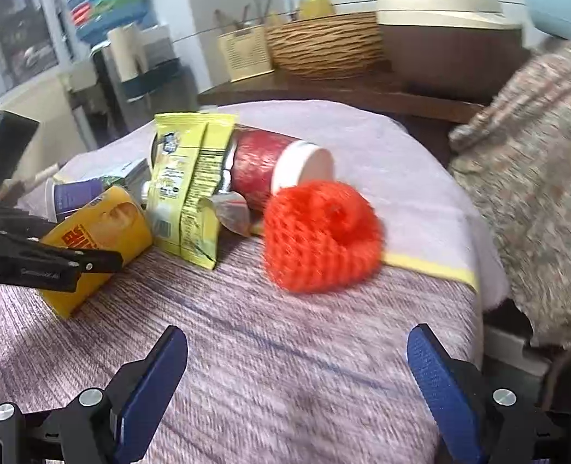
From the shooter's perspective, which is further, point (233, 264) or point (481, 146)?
point (481, 146)

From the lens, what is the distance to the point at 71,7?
2.462 feet

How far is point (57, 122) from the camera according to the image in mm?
1008

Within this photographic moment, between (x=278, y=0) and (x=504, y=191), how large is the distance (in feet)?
3.287

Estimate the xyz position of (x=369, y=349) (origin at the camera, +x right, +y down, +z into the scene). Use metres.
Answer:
(0.045, 0.064, 0.172)

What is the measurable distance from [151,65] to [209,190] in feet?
2.756

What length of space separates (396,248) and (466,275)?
2.09 inches

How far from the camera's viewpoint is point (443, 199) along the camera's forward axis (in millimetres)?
257

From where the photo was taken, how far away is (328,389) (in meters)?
0.159

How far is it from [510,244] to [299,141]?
467mm

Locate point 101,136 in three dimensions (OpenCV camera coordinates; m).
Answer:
(-0.672, -0.351, 1.067)

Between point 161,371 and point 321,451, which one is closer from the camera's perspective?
point 161,371

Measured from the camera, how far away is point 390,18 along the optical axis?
0.442m

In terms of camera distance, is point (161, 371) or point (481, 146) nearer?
point (161, 371)

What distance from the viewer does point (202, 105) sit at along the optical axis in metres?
0.911

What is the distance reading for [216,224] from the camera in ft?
0.838

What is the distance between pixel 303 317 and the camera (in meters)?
0.201
